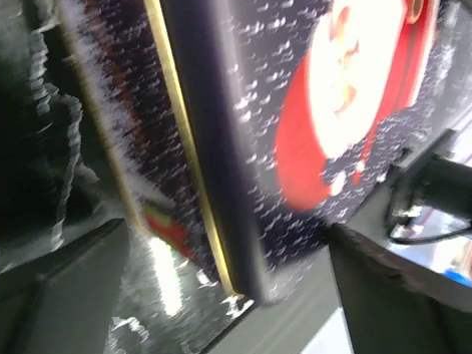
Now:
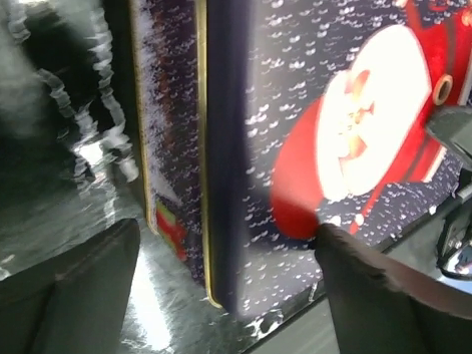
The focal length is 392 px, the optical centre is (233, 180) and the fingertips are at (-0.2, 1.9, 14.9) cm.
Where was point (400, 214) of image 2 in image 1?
[392, 146]
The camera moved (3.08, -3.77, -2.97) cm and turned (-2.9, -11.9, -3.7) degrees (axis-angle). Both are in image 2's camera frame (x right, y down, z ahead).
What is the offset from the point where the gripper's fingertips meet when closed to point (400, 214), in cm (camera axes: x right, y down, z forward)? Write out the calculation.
In image 1: (392, 146)
Lens distortion: small
Corrected for the turn = (392, 146) rotated by (2.9, 11.9, 3.7) degrees = (501, 135)
Disparity in x = 501 − 400 = 101 px
Pixels from centre = 501 − 233 = 268 px
Depth = (focal length × move right − pixels from centre × move ahead) ÷ disparity = (392 × 3.08 − 268 × (-2.97)) ÷ 101 = (1207.36 − (-795.96)) ÷ 101 = 2003.32 ÷ 101 = 19.8 cm
Right of the camera = (x − centre x) × depth ÷ focal length = (400 − 233) × 19.8 ÷ 392 = 8.4 cm
Down from the camera = (y − centre y) × depth ÷ focal length = (214 − 180) × 19.8 ÷ 392 = 1.7 cm
Offset = (right, down, depth) − fingertips = (8.4, 1.7, 19.8) − (-0.2, 1.9, 14.9) = (8.6, -0.2, 4.9) cm
Is that point where the fingertips would close? no
